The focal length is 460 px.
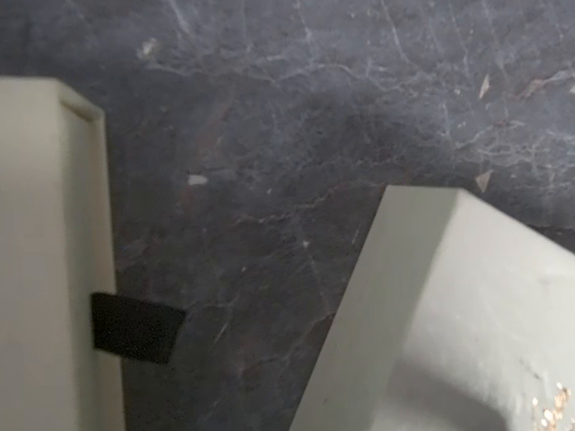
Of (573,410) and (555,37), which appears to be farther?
(555,37)

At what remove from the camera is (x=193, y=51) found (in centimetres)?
11.1

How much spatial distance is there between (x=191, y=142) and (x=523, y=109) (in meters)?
0.10

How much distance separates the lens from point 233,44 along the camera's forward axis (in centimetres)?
11.4

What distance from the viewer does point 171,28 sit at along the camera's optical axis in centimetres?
10.9

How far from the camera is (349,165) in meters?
0.12

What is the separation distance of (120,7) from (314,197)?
2.36 inches

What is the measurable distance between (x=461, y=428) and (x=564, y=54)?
0.11 m

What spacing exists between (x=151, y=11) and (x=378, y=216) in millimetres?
71

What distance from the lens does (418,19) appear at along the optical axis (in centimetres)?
12.5

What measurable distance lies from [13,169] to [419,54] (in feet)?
0.33

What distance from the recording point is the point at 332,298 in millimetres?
124

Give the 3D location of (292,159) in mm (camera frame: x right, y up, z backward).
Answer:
(2, 14, -119)

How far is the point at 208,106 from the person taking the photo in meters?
0.11

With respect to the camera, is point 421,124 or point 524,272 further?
point 421,124

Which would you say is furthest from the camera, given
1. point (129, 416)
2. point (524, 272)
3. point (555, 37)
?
point (555, 37)

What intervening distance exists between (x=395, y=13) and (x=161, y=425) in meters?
0.12

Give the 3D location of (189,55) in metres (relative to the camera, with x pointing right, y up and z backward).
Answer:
(-0.022, 0.035, -0.111)

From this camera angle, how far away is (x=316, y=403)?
11.2cm

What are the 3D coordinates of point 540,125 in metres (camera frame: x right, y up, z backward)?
(0.081, 0.027, -0.135)

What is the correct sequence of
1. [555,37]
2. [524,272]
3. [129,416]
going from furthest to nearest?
[555,37] → [129,416] → [524,272]

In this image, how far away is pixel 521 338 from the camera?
8.9cm
